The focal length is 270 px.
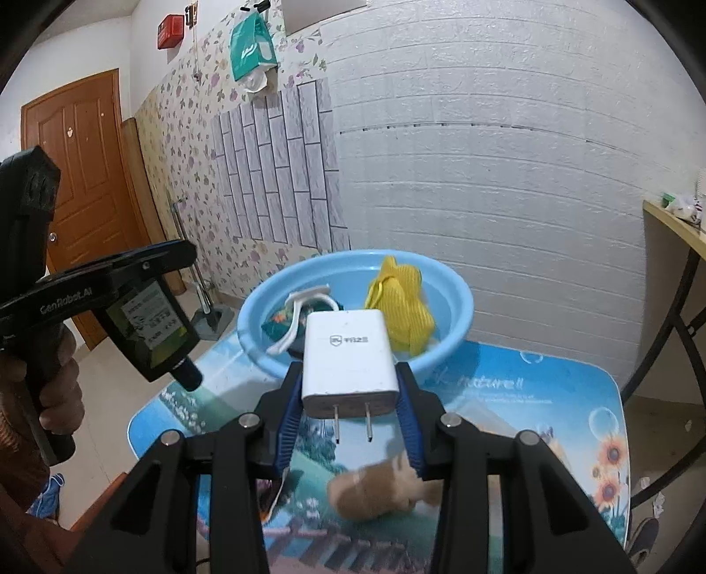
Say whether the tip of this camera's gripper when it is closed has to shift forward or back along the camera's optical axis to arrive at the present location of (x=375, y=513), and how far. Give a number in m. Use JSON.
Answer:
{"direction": "forward", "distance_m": 0.020}

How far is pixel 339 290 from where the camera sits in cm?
40.0

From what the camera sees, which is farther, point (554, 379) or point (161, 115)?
point (161, 115)

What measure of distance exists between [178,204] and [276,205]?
35.02 inches

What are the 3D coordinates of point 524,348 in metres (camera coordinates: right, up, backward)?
(0.565, -0.164, -0.734)

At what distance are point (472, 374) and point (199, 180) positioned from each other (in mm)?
1420

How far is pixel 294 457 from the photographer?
0.225m

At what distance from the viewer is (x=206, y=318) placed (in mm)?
1369

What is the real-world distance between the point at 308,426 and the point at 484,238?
24.89 inches

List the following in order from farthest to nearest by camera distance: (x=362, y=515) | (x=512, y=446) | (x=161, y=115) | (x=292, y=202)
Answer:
(x=161, y=115), (x=292, y=202), (x=362, y=515), (x=512, y=446)

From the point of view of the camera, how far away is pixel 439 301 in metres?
0.316

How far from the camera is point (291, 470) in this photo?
8.33 inches

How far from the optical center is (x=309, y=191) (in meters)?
0.859

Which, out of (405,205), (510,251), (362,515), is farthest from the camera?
(405,205)

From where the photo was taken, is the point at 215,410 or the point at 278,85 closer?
the point at 215,410

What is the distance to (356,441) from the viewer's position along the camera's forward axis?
23.6 cm

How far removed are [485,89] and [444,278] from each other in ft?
1.711

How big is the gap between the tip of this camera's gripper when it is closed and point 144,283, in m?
0.140

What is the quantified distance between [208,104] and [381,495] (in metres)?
1.358

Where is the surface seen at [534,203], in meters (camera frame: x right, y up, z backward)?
(0.453, 0.233, -0.525)

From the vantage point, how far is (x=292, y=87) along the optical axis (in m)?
0.658

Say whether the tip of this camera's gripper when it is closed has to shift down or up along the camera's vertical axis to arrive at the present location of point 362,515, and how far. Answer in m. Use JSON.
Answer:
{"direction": "down", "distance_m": 0.121}

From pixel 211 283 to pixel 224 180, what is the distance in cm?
77.6

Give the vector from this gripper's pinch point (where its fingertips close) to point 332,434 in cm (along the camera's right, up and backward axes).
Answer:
(-1.9, -10.0, -11.7)

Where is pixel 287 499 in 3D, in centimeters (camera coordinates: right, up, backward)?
(-5.6, -17.8, -18.6)

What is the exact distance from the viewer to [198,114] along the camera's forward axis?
89.3 centimetres

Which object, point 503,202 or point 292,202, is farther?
point 292,202
